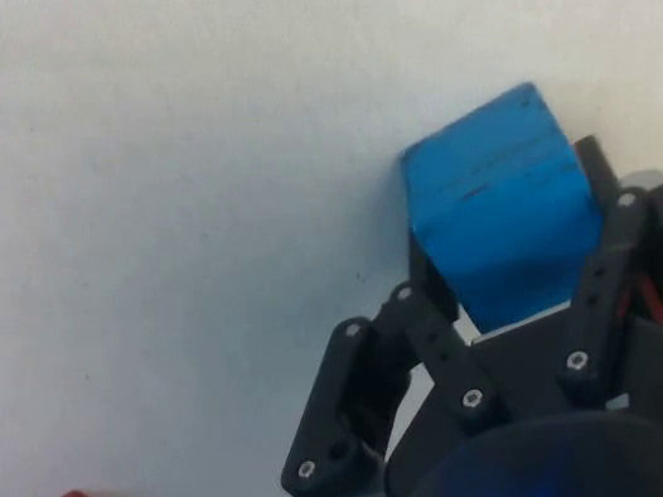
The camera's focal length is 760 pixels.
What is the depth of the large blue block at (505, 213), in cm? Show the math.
Actual size ≈ 4.7 cm
Opposite edges: (430, 255), (581, 171)
Size in pixels = √((581 − 430)² + (255 − 171)²) = 173 px
Depth = focal length × actual size / size in pixels = 760 × 4.7 / 173 = 20.6 cm
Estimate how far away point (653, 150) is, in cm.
26.7
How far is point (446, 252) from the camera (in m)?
0.21
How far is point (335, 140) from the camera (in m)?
0.25
